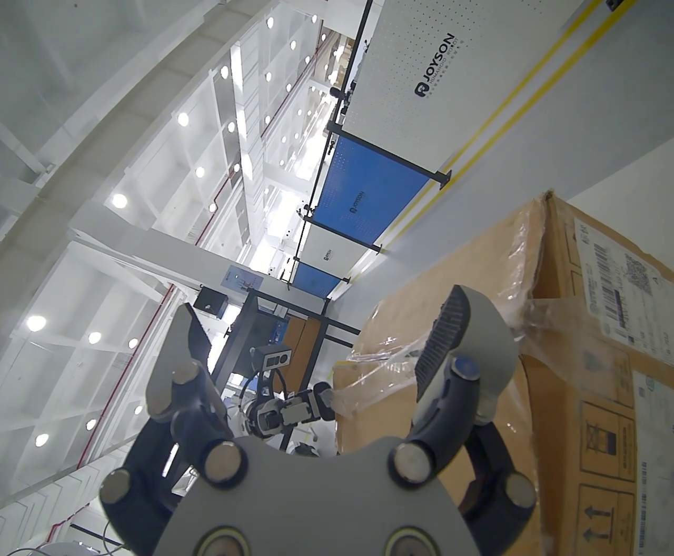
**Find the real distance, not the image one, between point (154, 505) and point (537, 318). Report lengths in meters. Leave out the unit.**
0.163

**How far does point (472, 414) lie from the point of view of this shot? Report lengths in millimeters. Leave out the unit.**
65

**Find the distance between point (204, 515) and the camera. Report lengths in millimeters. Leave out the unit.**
48

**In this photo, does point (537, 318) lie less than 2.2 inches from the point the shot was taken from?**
no

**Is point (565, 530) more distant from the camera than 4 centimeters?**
yes

